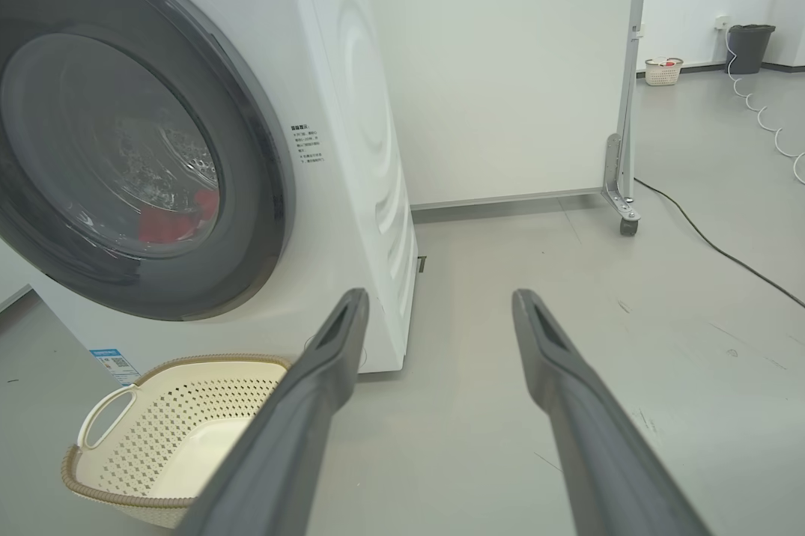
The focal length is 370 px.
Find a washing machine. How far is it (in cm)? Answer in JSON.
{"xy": [154, 91], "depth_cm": 43.6}
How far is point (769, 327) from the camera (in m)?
0.638
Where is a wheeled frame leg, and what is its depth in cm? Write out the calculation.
Pixel: (610, 179)
Opposite edges: (606, 146), (628, 235)
Apparent size = sqrt((628 - 606)^2 + (235 - 146)^2) = 92 px
Real size: about 25.0 cm
Depth = focal length * real size / apparent size = 370 * 25.0 / 92 = 100.5 cm
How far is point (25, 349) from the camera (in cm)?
95.2
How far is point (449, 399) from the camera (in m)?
0.622
